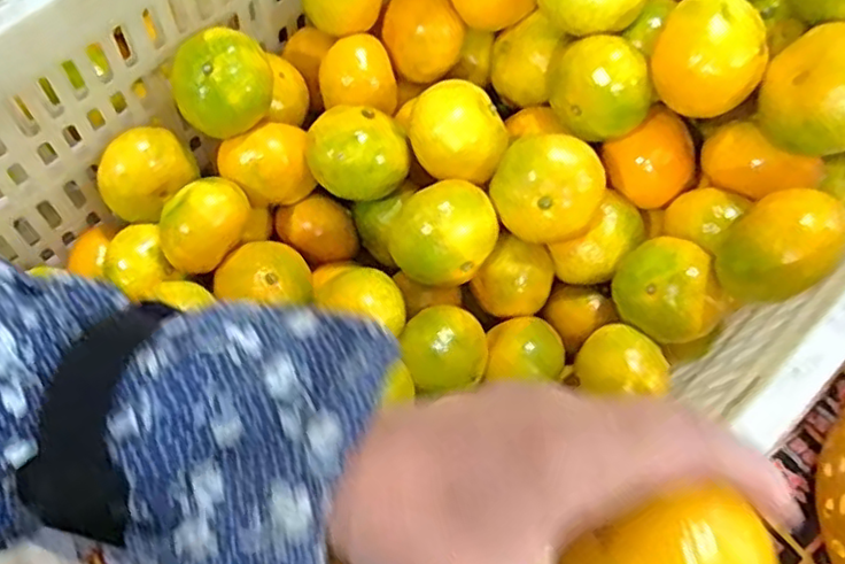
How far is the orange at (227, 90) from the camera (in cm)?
46.5
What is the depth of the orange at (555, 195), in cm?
43.9
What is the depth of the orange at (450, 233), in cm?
43.9
